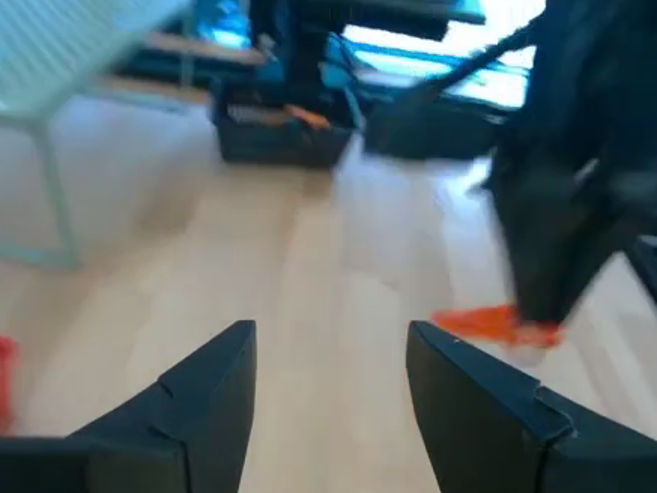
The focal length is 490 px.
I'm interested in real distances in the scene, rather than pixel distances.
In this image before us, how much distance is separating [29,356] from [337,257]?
0.815 feet

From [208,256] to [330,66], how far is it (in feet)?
1.14

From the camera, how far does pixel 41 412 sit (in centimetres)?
27.4

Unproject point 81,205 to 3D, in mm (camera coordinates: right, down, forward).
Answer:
(-223, -38, 422)

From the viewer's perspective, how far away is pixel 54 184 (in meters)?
0.31

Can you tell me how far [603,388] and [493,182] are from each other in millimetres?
233

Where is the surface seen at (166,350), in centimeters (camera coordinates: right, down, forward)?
(-11.2, 7.2, 32.4)

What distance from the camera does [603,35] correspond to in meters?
0.19

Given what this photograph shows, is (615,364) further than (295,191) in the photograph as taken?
No

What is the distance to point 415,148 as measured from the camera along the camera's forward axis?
19.5cm

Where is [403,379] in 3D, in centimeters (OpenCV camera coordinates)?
(5.2, 9.3, 34.3)

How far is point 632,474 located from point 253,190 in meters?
0.46

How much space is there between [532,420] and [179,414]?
0.05 meters

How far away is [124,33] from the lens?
380mm

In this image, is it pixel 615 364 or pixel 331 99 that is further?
pixel 331 99

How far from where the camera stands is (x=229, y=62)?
676mm

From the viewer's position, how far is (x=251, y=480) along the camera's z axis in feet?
0.89

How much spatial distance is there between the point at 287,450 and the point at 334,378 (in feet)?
0.20

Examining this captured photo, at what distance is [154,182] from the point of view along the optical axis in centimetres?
46.5

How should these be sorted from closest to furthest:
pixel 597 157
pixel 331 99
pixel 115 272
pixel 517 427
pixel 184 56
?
pixel 517 427, pixel 597 157, pixel 115 272, pixel 331 99, pixel 184 56

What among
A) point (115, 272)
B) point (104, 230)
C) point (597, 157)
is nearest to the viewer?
point (597, 157)

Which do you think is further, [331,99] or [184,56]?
[184,56]

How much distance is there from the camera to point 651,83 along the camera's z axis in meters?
0.18
